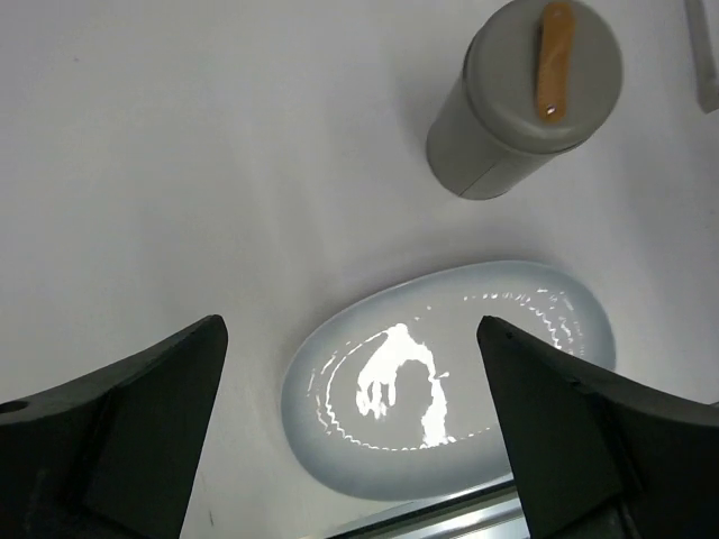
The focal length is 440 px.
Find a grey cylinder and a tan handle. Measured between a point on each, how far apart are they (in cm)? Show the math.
Grey cylinder: pixel (488, 139), depth ≈ 30.9 cm
Tan handle: pixel (557, 19), depth ≈ 28.3 cm
Offset across the image ≈ 8.1 cm
Depth offset = 30.9 - 28.3 = 2.6 cm
Straight-line distance = sqrt(offset across the image^2 + depth offset^2) = sqrt(8.1^2 + 2.6^2) = 8.5 cm
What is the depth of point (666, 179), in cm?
45.6
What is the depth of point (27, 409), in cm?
7.4
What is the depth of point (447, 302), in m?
0.42
